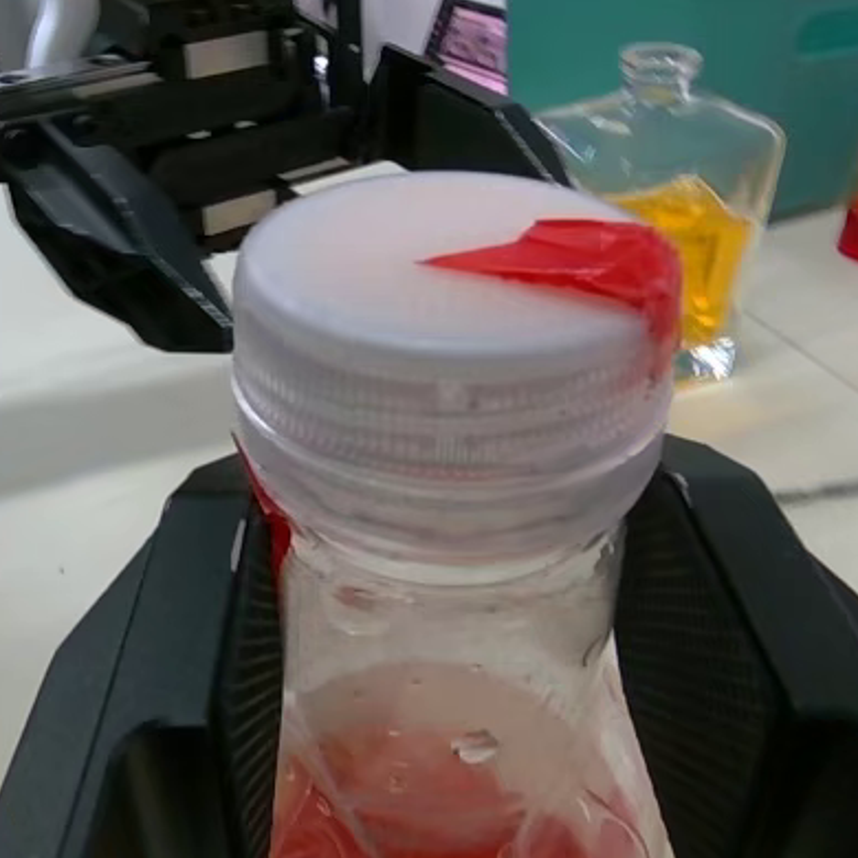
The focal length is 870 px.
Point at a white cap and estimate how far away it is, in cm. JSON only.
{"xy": [434, 414], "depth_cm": 6.2}
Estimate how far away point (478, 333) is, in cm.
6.1
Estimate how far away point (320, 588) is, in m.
0.077
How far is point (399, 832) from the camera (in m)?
0.095
